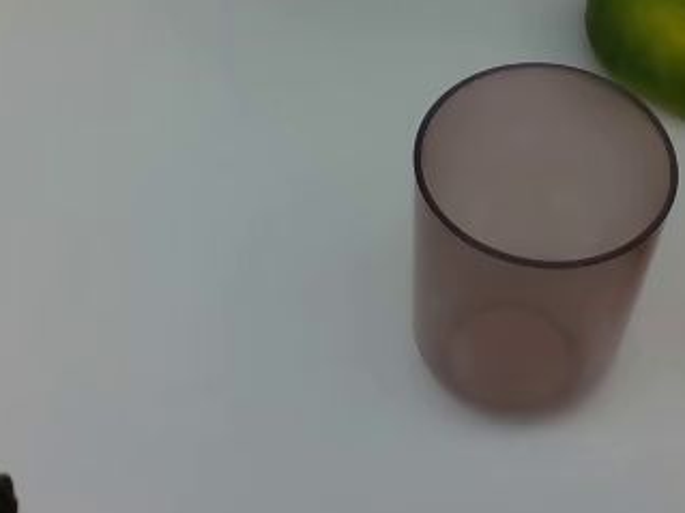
Report the depth value at the point at <134, 89>. No need to be exact. Tell me briefly. Answer: Its depth is about 47 cm.
Any idea how far the point at <134, 89> is from the point at <497, 342>? No need to be exact. Tell me briefly. Answer: About 18 cm.
Depth of the point at <426, 44> from the viewer? No need to be exact. Tell me briefly. Answer: I'd say 48 cm.
Is the camera closer to the point at <666, 155> than to the point at <668, 123>? Reply YES or NO. Answer: YES
Between the point at <265, 80> and the point at <232, 462>, how far is it? No need to be exact. Tell me briefly. Answer: I get 15 cm.
